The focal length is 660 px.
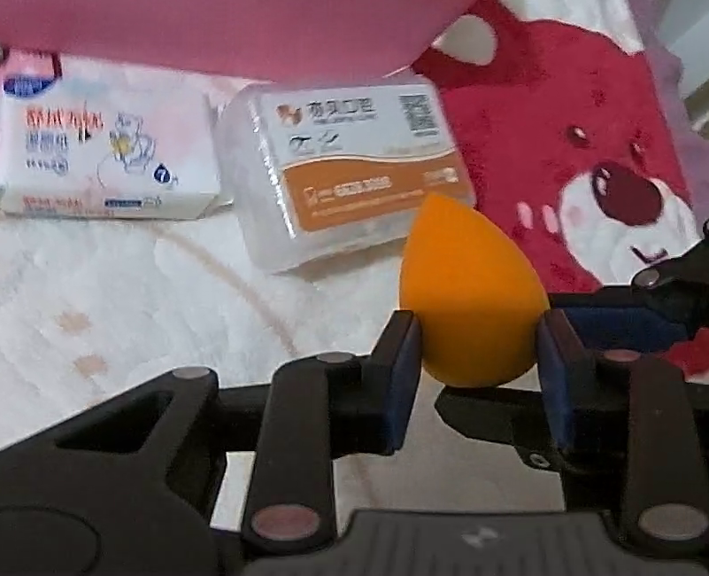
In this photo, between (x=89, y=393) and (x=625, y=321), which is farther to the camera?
(x=89, y=393)

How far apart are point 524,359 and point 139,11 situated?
170 millimetres

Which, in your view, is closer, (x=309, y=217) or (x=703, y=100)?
(x=309, y=217)

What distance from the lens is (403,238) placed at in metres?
0.262

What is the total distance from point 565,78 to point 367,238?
0.567ft

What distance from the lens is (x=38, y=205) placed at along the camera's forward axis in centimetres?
19.8

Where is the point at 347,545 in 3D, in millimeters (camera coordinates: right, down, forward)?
(-1, 25, 60)

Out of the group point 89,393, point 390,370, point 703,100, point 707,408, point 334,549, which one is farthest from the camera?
point 703,100

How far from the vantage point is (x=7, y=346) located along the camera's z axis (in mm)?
189

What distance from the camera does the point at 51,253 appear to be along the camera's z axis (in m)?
0.205

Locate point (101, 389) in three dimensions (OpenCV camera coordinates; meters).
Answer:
(-0.080, 0.034, 0.198)

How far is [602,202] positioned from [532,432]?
0.190 m

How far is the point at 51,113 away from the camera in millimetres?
200

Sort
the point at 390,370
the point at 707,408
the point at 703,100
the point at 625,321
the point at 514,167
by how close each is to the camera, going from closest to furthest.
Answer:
the point at 707,408 < the point at 390,370 < the point at 625,321 < the point at 514,167 < the point at 703,100

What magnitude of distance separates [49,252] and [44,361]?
0.037 metres

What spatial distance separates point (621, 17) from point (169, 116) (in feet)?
0.978

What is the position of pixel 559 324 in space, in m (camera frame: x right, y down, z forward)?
(0.046, 0.009, 0.145)

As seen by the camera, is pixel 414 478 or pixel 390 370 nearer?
pixel 390 370

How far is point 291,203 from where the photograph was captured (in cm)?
20.7

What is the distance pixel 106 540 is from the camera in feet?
0.201

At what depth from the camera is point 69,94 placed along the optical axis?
204 mm

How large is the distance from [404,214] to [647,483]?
0.569ft

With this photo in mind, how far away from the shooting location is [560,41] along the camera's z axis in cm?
33.6
